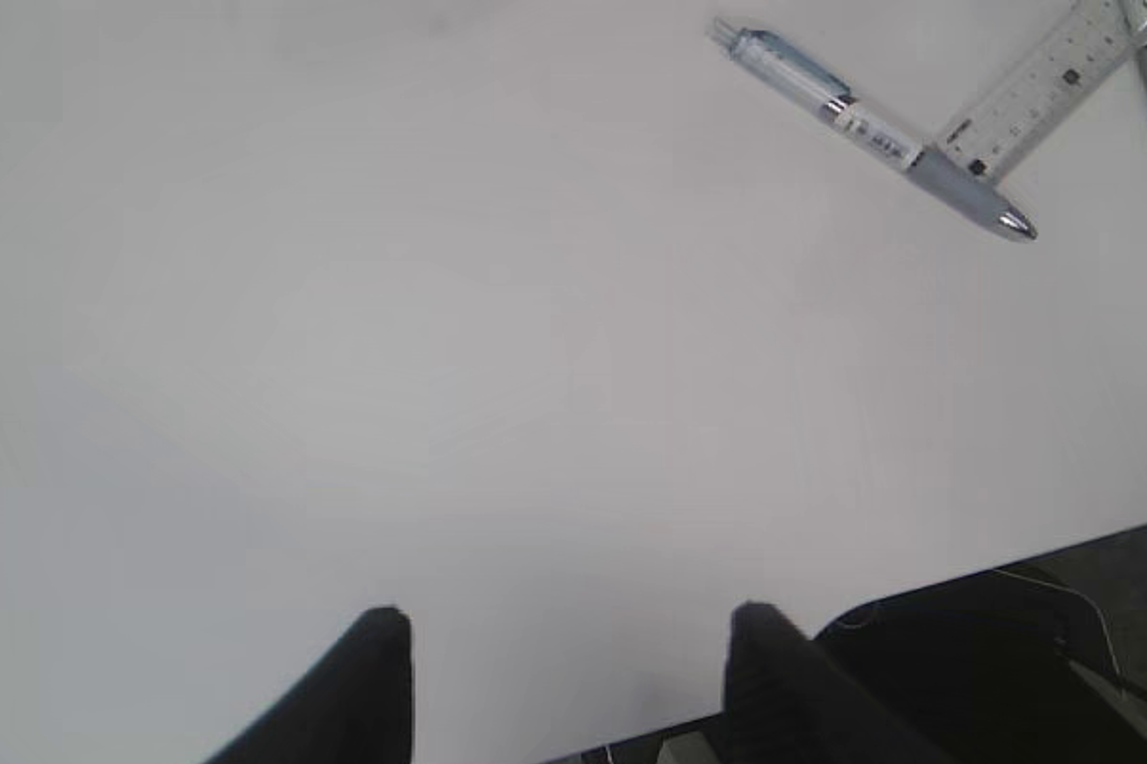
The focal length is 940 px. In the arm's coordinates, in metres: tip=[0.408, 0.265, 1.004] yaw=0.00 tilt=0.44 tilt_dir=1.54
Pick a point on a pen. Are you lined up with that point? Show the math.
Pen: pixel (761, 52)
Going straight down, the gripper lands at: (553, 553)
Error right in the picture ≈ 0.079 m
Error up in the picture ≈ 0.193 m
Picture right, in the arm's axes = (cos(yaw), sin(yaw)) = (cos(0.00), sin(0.00)) = (1.000, 0.000)
Picture up, in the arm's axes = (-sin(yaw), cos(yaw)) = (0.000, 1.000)
Move = error right × picture right + error up × picture up = 0.079 × (1.000, 0.000) + 0.193 × (0.000, 1.000) = (0.079, 0.193) m
Goal = tip + move = (0.408, 0.265) + (0.079, 0.193) = (0.487, 0.458) m
Length of the move = √(0.079² + 0.193²) = 0.209 m
Lined up (within 0.02 m)? 0.209 ≥ 0.02, so no
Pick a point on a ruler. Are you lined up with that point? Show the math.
Ruler: pixel (1098, 37)
Going straight down, the gripper lands at: (553, 553)
Error right in the picture ≈ 0.212 m
Error up in the picture ≈ 0.202 m
Picture right, in the arm's axes = (cos(yaw), sin(yaw)) = (cos(0.00), sin(0.00)) = (1.000, 0.000)
Picture up, in the arm's axes = (-sin(yaw), cos(yaw)) = (0.000, 1.000)
Move = error right × picture right + error up × picture up = 0.212 × (1.000, 0.000) + 0.202 × (0.000, 1.000) = (0.212, 0.202) m
Goal = tip + move = (0.408, 0.265) + (0.212, 0.202) = (0.620, 0.467) m
Length of the move = √(0.212² + 0.202²) = 0.293 m
Lined up (within 0.02 m)? 0.293 ≥ 0.02, so no
